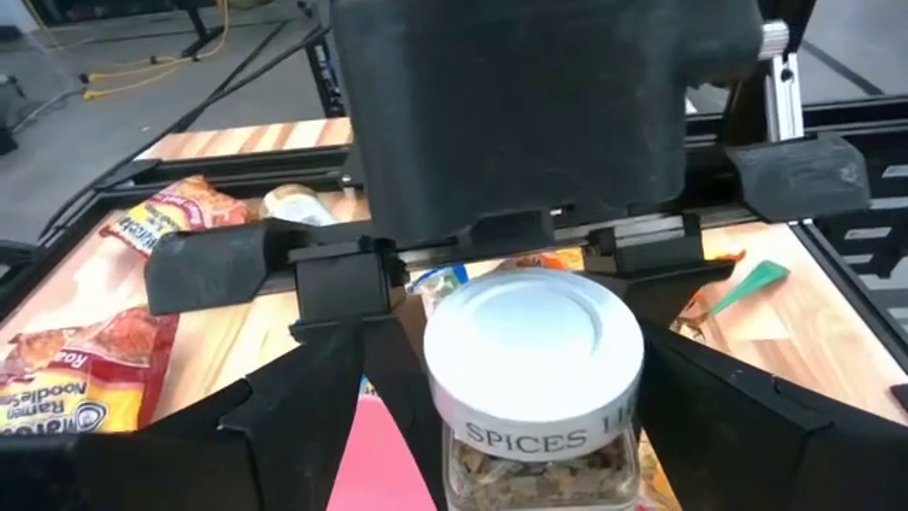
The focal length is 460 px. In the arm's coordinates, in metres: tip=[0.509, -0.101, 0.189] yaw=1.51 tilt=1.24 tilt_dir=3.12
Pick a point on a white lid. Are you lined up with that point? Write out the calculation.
White lid: pixel (532, 338)
Where the gripper would land, going straight down: (499, 339)
Offset right in the image ≈ 0.006 m
Offset up in the image ≈ -0.013 m
Image right, in the arm's axes = (cos(yaw), sin(yaw)) = (cos(1.51), sin(1.51)) = (0.061, 0.998)
Image up, in the arm's axes = (-sin(yaw), cos(yaw)) = (-0.998, 0.061)
Move = offset right × image right + offset up × image up = 0.006 × (0.061, 0.998) + (-0.013) × (-0.998, 0.061) = (0.013, 0.005) m
Target = tip + move = (0.509, -0.101) + (0.013, 0.005) = (0.522, -0.096) m
Length of the move = √(0.013² + 0.005²) = 0.014 m
Lined up (within 0.02 m)? 0.014 < 0.02, so yes
